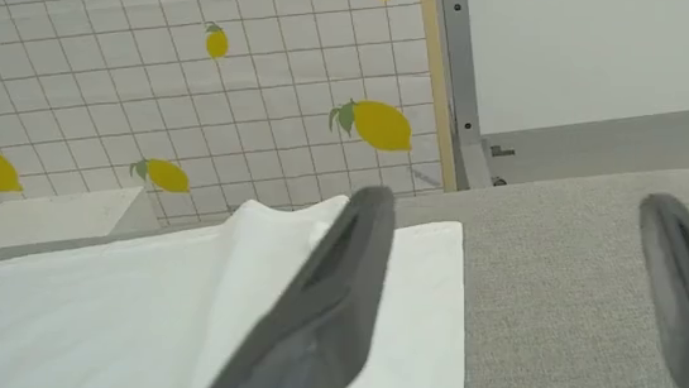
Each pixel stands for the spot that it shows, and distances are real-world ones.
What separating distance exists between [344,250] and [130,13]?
2.934 ft

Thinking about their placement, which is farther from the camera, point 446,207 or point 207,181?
point 207,181

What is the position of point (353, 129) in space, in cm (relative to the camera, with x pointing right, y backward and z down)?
(1.5, -95.8, -9.7)

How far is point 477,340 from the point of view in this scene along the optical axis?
31.9 centimetres

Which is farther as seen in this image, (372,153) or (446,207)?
(372,153)

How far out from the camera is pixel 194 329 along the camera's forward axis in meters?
0.376

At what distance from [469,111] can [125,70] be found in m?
0.533

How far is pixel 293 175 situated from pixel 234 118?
0.124 m

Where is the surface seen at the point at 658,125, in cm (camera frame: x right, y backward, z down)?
(64.7, -118.7, -13.9)

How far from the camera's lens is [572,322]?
31.5 cm

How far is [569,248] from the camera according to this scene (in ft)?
1.226

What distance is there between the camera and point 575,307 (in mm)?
325

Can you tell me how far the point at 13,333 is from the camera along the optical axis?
0.406 meters

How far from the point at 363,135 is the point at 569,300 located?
65.6 cm

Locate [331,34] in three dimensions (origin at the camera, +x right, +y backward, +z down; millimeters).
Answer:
(-16, -884, -223)

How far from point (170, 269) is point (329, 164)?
575 millimetres

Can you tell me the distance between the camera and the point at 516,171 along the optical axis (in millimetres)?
1138

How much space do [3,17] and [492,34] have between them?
702 mm

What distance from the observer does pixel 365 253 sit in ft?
0.299

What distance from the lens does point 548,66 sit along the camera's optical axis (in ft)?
3.403
